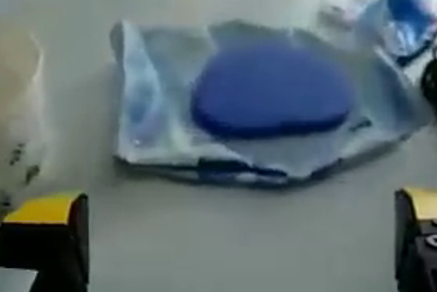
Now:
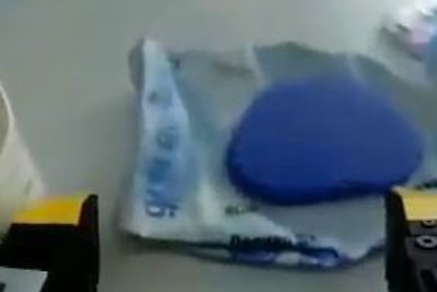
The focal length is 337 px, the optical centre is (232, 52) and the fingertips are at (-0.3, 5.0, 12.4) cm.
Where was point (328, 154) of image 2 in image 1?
[273, 100]
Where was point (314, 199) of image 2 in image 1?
[265, 134]
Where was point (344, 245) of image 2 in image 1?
[291, 168]
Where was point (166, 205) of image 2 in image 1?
[146, 139]
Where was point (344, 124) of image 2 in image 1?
[285, 79]
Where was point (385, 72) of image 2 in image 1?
[319, 40]
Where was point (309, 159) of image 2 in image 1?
[257, 103]
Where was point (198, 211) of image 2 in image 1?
[172, 143]
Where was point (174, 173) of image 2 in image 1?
[151, 116]
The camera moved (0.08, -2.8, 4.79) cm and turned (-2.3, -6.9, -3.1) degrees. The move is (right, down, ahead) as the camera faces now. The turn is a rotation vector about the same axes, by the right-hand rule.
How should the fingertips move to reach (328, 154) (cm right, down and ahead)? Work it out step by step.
In image 1: (273, 100)
Lens distortion: too large to triangulate
Depth by eye ≈ 16.2 cm
Right of the camera ≈ 4.9 cm
Down from the camera ≈ 5.2 cm
Offset = (right, down, depth) - fingertips = (4.9, 5.2, 16.2) - (-0.3, 5.0, 12.4) = (5.2, 0.2, 3.8) cm
Between the fingers? no
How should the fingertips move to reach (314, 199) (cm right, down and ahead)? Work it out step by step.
In image 1: (265, 134)
Lens distortion: too large to triangulate
Depth by eye ≈ 14.7 cm
Right of the camera ≈ 3.9 cm
Down from the camera ≈ 7.0 cm
Offset = (right, down, depth) - fingertips = (3.9, 7.0, 14.7) - (-0.3, 5.0, 12.4) = (4.2, 2.0, 2.3) cm
Between the fingers? no
